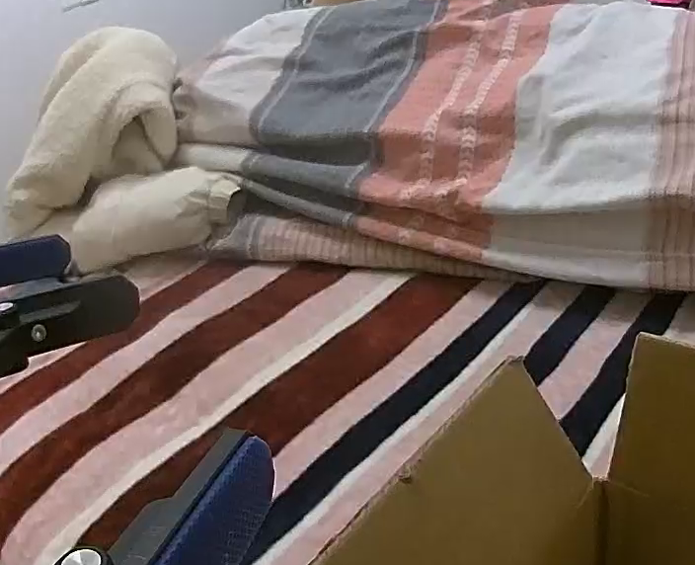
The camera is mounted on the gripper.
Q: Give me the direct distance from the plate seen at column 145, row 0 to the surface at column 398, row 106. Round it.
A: I don't see the plate anywhere in the frame.
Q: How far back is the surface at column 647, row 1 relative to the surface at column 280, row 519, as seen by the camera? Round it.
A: 2.05 m
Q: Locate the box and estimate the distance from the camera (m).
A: column 475, row 545, 0.20 m
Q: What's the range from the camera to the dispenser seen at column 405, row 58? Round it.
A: I can't find the dispenser in this picture.
